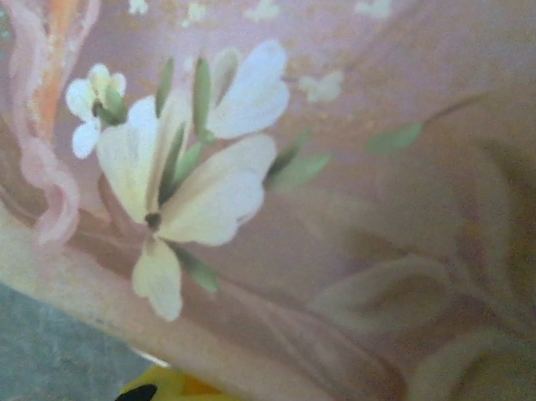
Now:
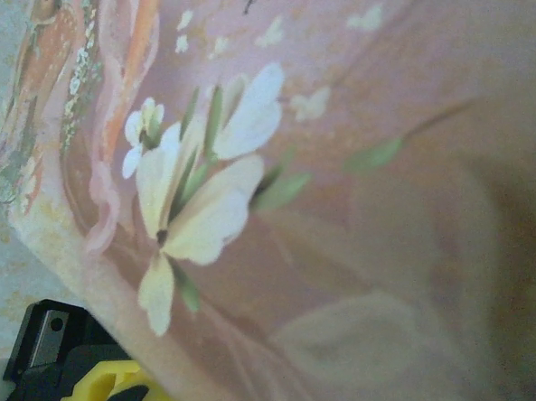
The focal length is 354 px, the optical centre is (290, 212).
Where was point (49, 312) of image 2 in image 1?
moved
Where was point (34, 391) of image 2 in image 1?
out of view
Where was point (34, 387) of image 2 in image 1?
out of view
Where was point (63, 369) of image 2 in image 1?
out of view
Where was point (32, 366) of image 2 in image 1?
out of view
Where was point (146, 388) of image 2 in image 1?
on the gripper
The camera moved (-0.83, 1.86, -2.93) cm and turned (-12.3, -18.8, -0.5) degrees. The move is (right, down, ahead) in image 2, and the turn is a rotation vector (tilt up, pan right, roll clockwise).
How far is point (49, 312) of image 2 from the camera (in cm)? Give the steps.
In image 1: it moved, so can't triangulate
Depth by eye ≈ 16.5 cm
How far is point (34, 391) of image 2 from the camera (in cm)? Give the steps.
In image 1: out of view, so can't triangulate
Depth by eye ≈ 13.3 cm
